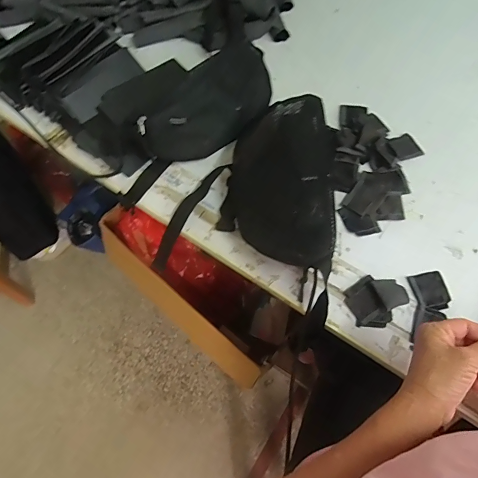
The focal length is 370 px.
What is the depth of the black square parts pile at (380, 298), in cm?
49.7
